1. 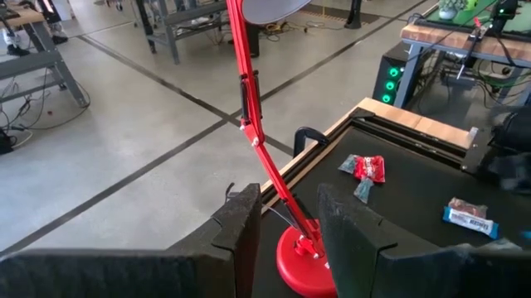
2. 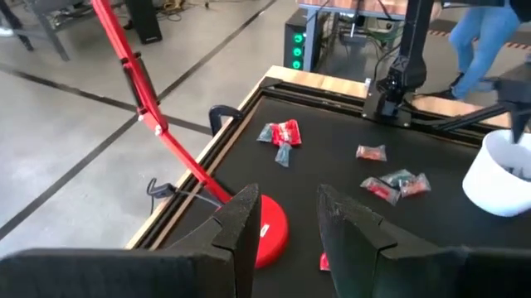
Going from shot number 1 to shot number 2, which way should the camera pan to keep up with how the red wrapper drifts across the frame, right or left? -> Left.
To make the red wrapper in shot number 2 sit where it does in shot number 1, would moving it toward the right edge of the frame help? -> Yes.
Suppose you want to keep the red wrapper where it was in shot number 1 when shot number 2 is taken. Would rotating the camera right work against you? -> Yes.
